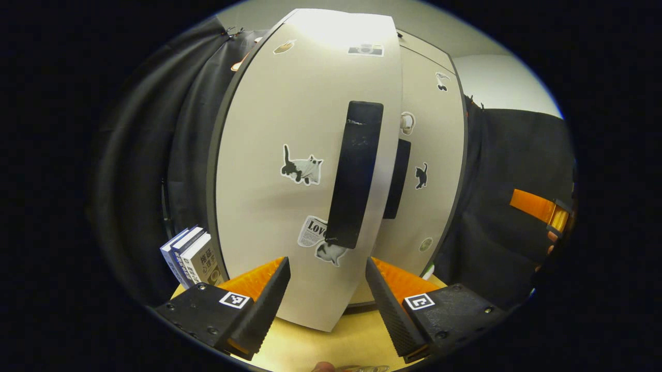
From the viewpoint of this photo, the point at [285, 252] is 0.210 metres away.
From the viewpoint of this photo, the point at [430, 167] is 0.261 metres away.
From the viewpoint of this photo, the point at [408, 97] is 0.233 metres away.
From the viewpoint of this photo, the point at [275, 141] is 0.187 metres away.
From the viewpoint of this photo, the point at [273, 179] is 0.195 metres away.
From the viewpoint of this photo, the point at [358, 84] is 0.168 metres away.
